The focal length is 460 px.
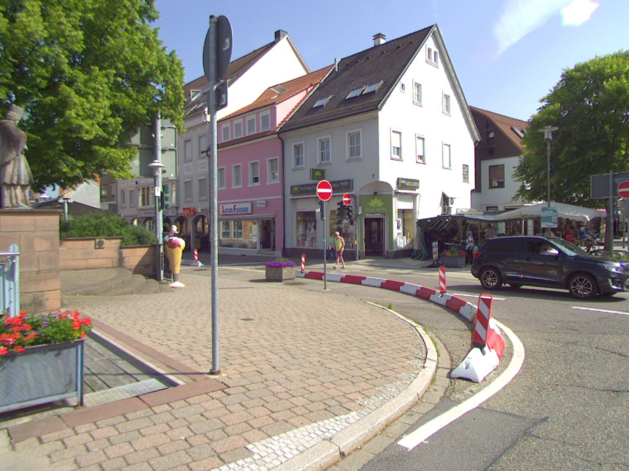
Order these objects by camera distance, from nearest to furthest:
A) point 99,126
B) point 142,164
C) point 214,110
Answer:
point 214,110 → point 99,126 → point 142,164

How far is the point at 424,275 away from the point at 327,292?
6.97m

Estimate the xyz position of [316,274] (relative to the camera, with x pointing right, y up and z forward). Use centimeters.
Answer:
(8, -140, 1706)

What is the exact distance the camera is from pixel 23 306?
711cm

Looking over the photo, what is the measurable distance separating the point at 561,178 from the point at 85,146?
21.2 metres

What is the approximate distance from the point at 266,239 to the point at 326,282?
23.2m

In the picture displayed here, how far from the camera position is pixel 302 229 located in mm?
28418

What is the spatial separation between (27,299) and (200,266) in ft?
54.1

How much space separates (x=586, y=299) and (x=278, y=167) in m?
20.8

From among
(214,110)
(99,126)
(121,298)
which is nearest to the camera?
(214,110)

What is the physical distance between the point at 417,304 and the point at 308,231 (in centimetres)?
1803

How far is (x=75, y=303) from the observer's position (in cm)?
823

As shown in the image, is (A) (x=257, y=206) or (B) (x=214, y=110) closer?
(B) (x=214, y=110)

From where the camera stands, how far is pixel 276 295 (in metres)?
11.4

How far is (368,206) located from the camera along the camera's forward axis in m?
24.5

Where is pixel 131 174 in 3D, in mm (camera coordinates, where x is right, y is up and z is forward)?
(-5628, 1811, 13891)

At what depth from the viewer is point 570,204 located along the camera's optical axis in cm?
1983

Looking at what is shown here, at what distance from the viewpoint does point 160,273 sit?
653 inches

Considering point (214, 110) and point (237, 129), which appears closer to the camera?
point (214, 110)

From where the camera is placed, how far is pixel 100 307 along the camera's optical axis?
7932mm

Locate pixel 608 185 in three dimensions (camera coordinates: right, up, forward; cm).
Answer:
(1255, 204, 1995)

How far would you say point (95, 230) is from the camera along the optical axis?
14.8 m

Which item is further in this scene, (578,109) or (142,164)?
(578,109)
